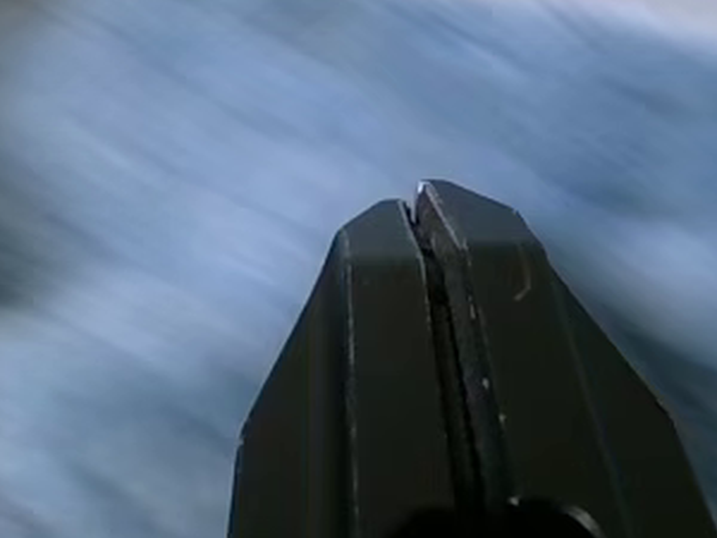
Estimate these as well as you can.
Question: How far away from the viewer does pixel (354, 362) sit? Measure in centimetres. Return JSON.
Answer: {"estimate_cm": 6.9}

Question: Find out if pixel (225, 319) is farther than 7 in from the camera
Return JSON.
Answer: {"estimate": false}

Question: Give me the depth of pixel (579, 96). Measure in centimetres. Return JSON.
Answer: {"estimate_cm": 10.1}

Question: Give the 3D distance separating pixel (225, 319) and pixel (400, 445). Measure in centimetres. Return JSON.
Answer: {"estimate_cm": 4.6}

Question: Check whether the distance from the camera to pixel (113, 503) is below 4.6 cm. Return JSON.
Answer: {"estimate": false}

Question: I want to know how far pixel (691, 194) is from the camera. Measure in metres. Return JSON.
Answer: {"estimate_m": 0.095}

